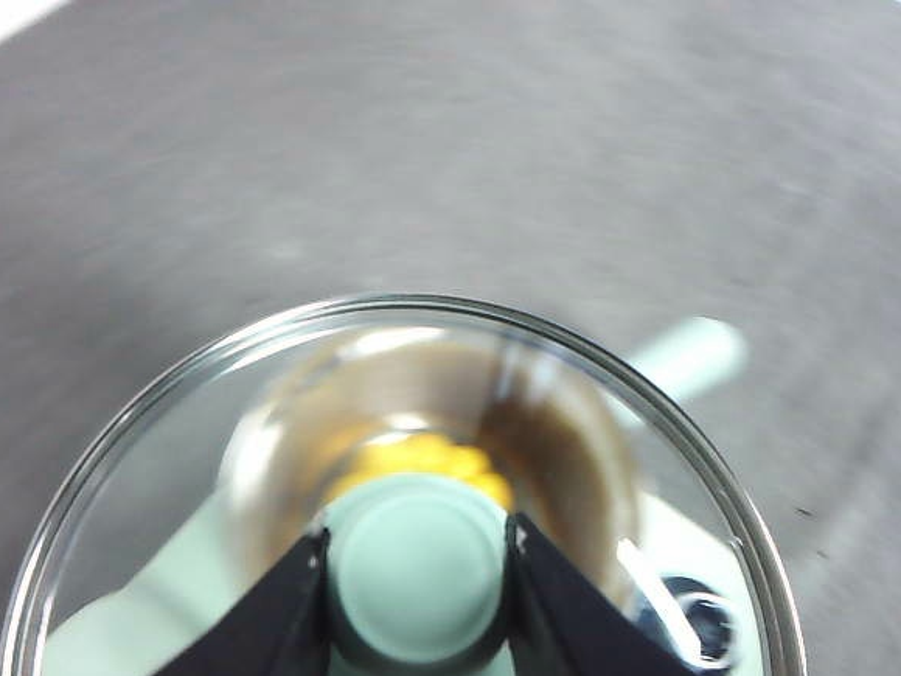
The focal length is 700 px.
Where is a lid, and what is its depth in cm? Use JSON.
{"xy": [305, 412], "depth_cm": 17.8}
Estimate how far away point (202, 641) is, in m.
0.08
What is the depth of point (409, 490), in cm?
11.6
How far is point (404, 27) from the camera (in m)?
0.57
